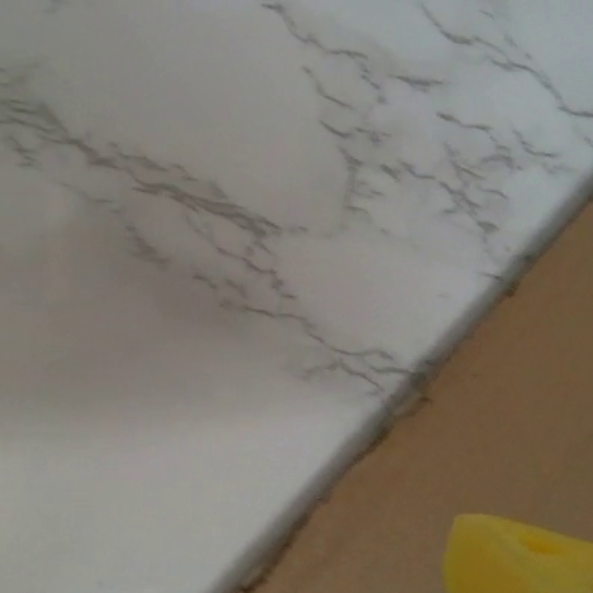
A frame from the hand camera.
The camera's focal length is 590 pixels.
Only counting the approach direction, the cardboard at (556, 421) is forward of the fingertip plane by 64 mm.
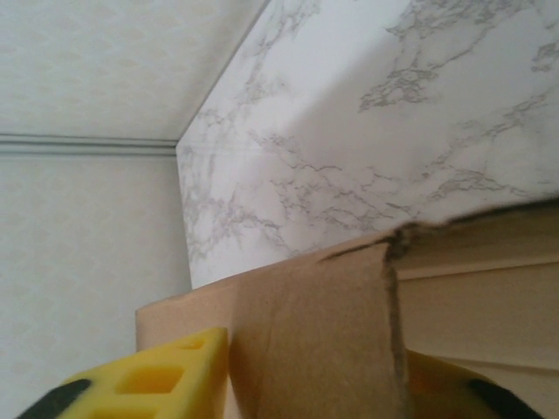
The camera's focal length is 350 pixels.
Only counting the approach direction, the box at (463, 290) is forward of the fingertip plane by 92 mm.
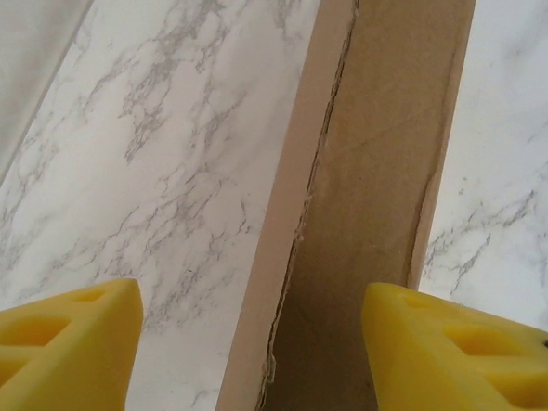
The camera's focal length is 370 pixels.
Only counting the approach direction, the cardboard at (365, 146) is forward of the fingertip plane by 47 mm.
